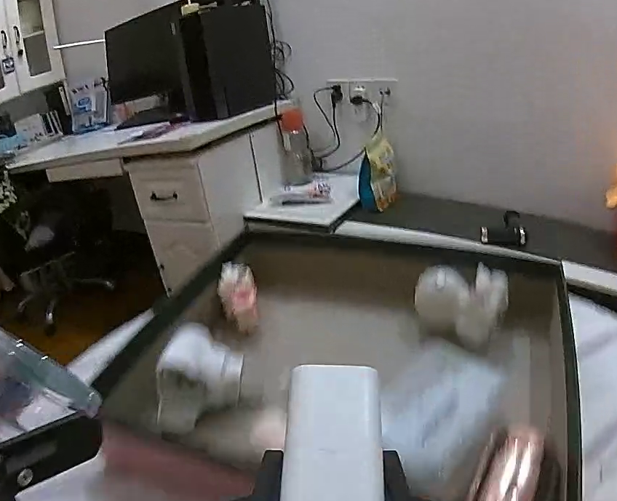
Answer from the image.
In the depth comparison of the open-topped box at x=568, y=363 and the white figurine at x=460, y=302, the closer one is the open-topped box.
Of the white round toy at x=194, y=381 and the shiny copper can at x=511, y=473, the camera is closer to the shiny copper can.
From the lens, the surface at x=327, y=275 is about 0.396 metres away.
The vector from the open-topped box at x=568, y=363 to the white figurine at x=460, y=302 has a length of 0.103 metres.
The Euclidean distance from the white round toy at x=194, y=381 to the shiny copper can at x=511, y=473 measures 0.190 metres.
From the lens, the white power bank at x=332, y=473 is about 0.083 metres away.
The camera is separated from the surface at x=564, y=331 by 0.253 metres.
